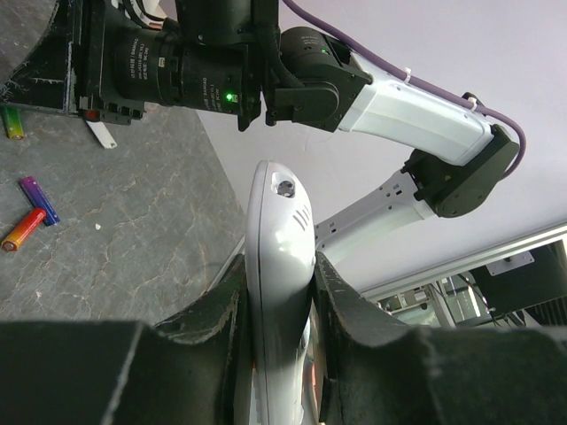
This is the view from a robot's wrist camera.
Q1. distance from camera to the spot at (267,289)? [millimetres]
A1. Approximately 97 mm.

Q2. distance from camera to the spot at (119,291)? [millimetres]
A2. Approximately 342 mm.

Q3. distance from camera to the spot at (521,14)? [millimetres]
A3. Approximately 700 mm.

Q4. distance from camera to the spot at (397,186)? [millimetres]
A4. Approximately 459 mm.

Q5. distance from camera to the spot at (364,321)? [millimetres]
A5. Approximately 76 mm.

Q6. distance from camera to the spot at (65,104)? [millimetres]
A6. Approximately 266 mm.

